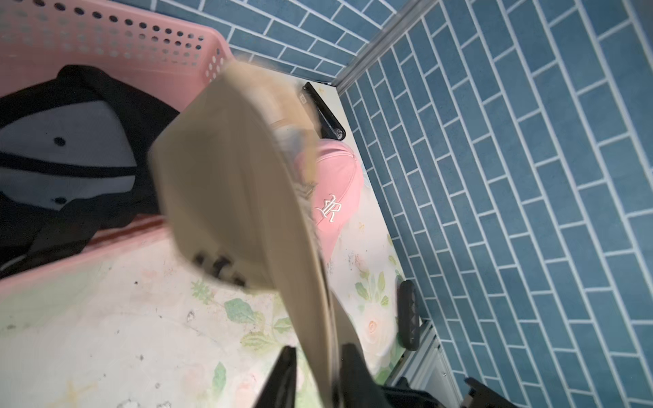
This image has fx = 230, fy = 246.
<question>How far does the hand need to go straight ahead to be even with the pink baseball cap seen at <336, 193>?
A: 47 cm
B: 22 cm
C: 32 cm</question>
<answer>C</answer>
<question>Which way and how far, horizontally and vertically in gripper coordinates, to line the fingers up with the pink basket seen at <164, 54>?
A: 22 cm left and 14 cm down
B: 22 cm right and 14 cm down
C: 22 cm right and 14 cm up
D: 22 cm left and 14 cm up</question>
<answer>D</answer>
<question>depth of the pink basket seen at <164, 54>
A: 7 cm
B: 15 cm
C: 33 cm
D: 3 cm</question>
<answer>C</answer>
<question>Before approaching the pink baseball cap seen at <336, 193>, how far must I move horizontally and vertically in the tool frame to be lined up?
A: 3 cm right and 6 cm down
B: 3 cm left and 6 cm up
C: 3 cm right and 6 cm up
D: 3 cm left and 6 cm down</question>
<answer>A</answer>
